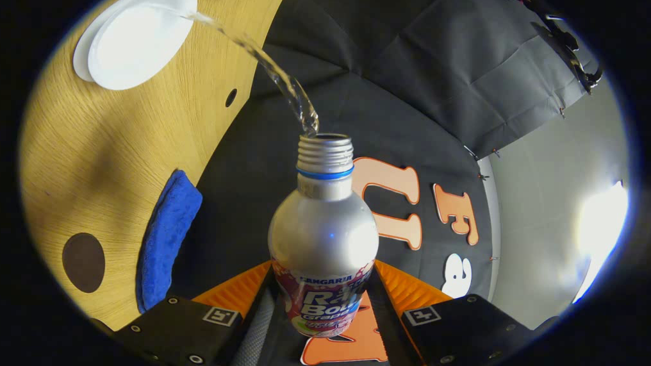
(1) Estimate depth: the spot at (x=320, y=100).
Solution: 63.9 cm
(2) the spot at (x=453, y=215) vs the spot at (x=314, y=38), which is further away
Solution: the spot at (x=453, y=215)
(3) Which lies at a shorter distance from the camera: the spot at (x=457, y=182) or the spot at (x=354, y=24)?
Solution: the spot at (x=354, y=24)
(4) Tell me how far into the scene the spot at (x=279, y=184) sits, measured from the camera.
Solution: 50.2 cm
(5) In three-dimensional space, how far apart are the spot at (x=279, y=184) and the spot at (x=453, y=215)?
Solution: 73.2 cm
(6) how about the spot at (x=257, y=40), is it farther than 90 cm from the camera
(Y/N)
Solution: N
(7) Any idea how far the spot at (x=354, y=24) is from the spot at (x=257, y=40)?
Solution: 35.4 cm
